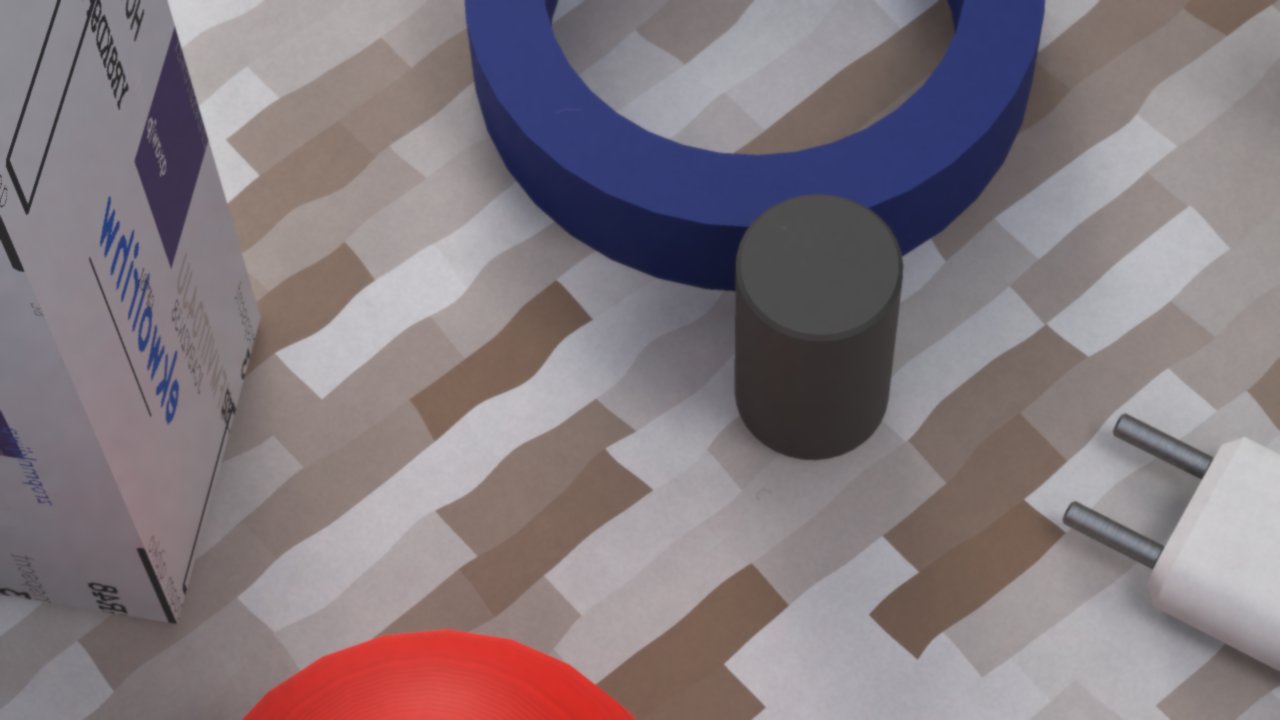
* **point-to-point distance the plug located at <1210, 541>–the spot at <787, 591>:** 2.8 inches
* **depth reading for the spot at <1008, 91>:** 20.8 inches
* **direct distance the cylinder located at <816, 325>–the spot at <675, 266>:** 2.3 inches
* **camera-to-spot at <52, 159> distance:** 15.8 inches
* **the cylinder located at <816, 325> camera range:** 19.0 inches
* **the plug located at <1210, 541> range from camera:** 19.6 inches
